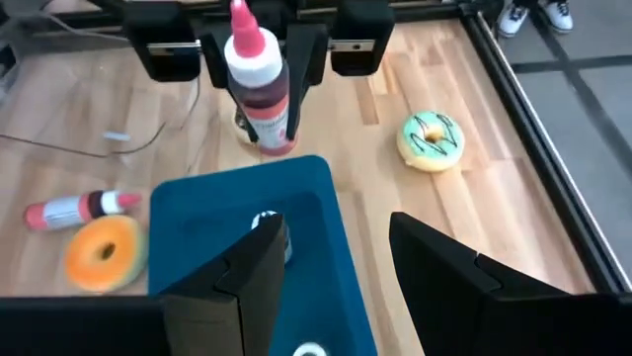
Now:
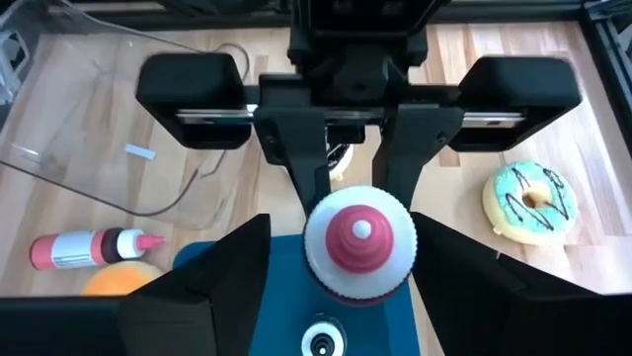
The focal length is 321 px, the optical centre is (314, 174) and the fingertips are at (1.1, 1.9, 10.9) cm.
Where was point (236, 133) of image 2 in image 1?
[190, 70]
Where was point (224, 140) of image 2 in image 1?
[182, 75]
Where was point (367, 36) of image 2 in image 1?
out of view
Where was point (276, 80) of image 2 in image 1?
[213, 16]
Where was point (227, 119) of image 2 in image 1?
[183, 49]
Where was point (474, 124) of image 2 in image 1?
[343, 48]
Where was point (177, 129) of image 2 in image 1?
[148, 61]
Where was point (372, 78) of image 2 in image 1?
[272, 11]
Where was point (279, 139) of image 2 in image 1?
[219, 54]
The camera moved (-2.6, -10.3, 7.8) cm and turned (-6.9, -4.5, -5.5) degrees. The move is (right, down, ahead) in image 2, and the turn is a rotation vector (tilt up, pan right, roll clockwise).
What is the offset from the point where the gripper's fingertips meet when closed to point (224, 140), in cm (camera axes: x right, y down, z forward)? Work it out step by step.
Match in image 1: (182, 75)
Lens distortion: small
Corrected for the turn = (182, 75) rotated by (6.9, 4.5, 5.5) degrees = (217, 23)
Parallax in y = 23 - 140 = -117 px
Pixels from centre = 23 - 174 = -151 px
Depth = (focal length * move down - pixels from centre * move ahead) / parallax = (321 * (-10.3) - (-151) * 7.8) / (-117) = (-3306.3 - (-1177.8)) / (-117) = -2128.5 / (-117) = 18.2 cm
Right of the camera = (x - centre x) * depth / focal length = (224 - 314) * 18.2 / 321 = -5.1 cm
Down from the camera = (y - centre y) * depth / focal length = (140 - 174) * 18.2 / 321 = -1.9 cm
Offset = (right, down, depth) - fingertips = (-5.1, -1.9, 18.2) - (1.1, 1.9, 10.9) = (-6.2, -3.8, 7.3) cm
Between the fingers? no
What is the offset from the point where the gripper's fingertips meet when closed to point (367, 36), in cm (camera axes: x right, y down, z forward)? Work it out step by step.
Match in image 1: out of view, so can't triangulate
Estimated depth ≈ 13.3 cm
Right of the camera = (x - centre x) * depth / focal length = (367 - 314) * 13.3 / 321 = 2.2 cm
Down from the camera = (y - centre y) * depth / focal length = (36 - 174) * 13.3 / 321 = -5.7 cm
Offset = (right, down, depth) - fingertips = (2.2, -5.7, 13.3) - (1.1, 1.9, 10.9) = (1.1, -7.6, 2.4) cm
Between the fingers? no
